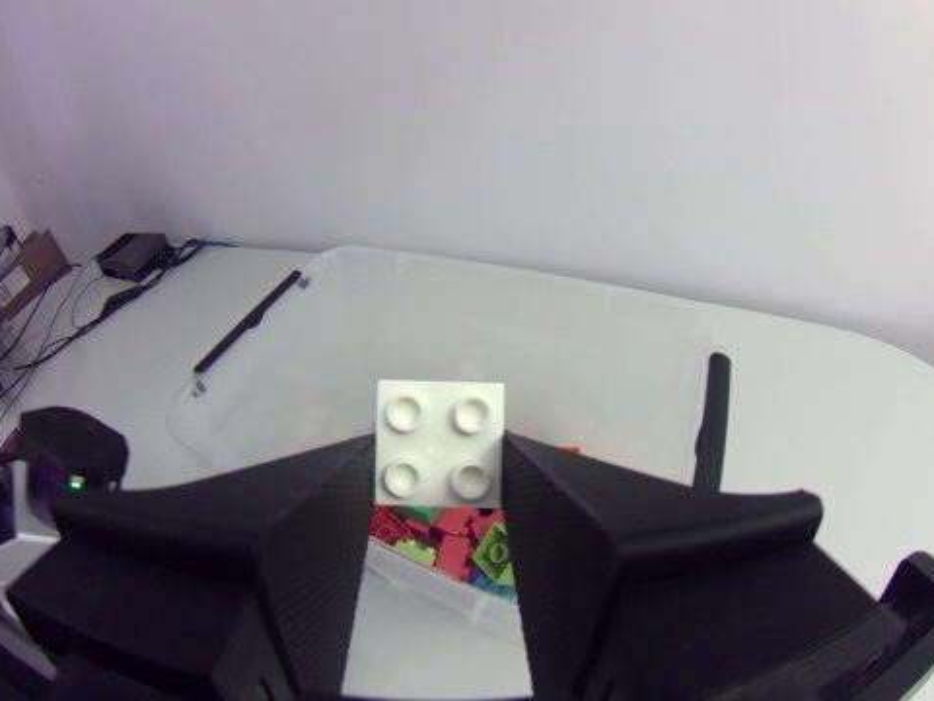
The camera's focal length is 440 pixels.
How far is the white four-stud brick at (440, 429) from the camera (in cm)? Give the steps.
Real span ≈ 3.1 cm
Endpoints: (440, 382), (440, 507)
Span in pixels = 507 − 382 = 125 px
Distance from the camera = focal length × real span / span in pixels = 440 × 3.1 / 125 = 10.9 cm
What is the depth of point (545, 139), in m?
0.442
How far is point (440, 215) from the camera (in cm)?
56.9
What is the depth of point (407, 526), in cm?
30.6
